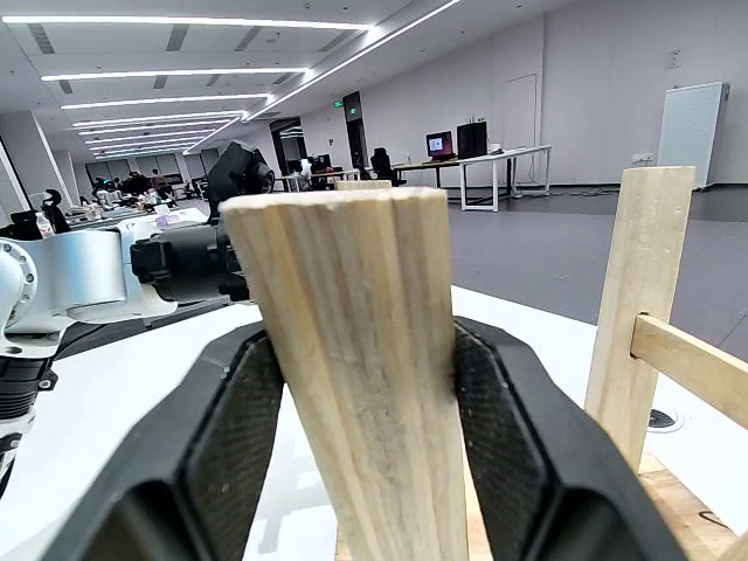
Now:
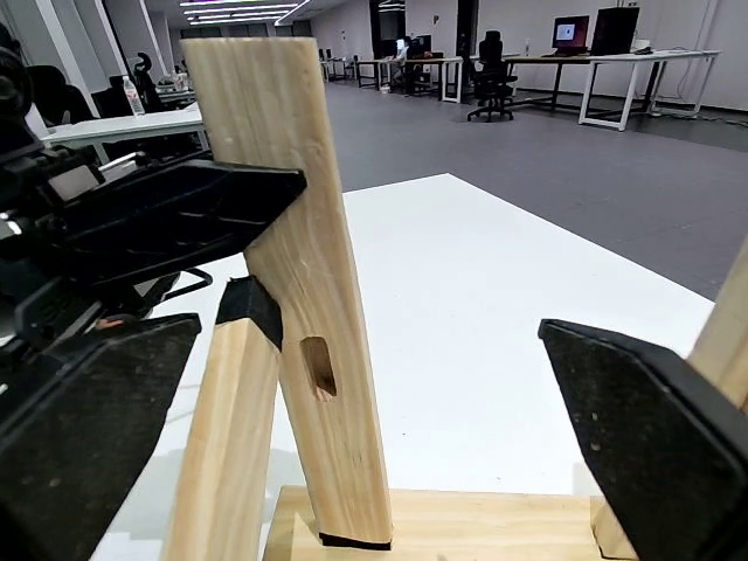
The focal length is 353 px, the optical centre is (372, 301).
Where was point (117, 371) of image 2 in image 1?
on the gripper
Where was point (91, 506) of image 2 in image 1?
on the gripper
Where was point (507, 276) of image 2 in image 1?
hidden
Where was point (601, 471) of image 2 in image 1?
on the gripper
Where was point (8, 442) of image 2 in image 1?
on the gripper
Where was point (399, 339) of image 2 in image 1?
hidden
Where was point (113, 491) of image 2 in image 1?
on the gripper
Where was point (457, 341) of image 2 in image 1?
hidden
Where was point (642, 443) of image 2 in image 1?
on the gripper
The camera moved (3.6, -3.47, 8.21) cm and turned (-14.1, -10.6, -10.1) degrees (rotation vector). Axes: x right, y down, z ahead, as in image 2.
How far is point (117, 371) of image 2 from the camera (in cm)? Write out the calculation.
Same point in image 1: it moves with the camera, so can't triangulate
Estimated depth ≈ 7.2 cm
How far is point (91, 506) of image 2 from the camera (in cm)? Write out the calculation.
Same point in image 1: it moves with the camera, so can't triangulate
Estimated depth ≈ 6.6 cm
